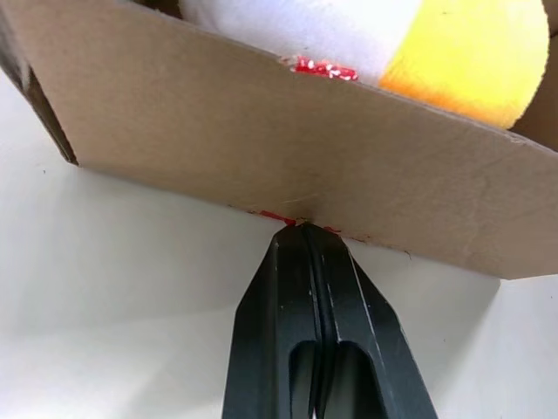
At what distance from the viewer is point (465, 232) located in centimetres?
8.8

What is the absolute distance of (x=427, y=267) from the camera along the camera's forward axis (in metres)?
0.12

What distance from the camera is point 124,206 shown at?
0.09 meters

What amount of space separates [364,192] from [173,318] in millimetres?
56

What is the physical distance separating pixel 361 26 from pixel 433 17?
0.057 ft

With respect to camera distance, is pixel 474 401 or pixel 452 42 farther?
pixel 474 401

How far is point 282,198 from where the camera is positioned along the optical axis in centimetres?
8.3

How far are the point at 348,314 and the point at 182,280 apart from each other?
46mm

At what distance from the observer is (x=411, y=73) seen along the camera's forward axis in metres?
0.07

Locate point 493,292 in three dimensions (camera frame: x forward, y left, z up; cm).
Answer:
(12.8, -8.1, -3.1)

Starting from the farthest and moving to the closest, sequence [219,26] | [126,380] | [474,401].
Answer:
[474,401]
[126,380]
[219,26]

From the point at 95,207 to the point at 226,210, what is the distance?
0.111 ft

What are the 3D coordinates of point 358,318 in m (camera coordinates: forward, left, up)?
(0.062, -0.014, -0.019)

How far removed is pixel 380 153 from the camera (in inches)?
2.41

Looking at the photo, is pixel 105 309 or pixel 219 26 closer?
pixel 219 26

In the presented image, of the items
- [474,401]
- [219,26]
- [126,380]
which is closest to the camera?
[219,26]

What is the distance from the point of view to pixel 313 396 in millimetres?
62

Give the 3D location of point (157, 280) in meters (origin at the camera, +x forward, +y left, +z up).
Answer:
(0.088, 0.031, -0.018)

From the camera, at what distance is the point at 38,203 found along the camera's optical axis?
0.282ft

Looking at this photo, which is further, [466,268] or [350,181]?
[466,268]

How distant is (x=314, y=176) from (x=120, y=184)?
53 mm

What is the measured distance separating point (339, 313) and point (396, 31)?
0.05m

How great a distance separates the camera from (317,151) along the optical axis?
6.2 centimetres
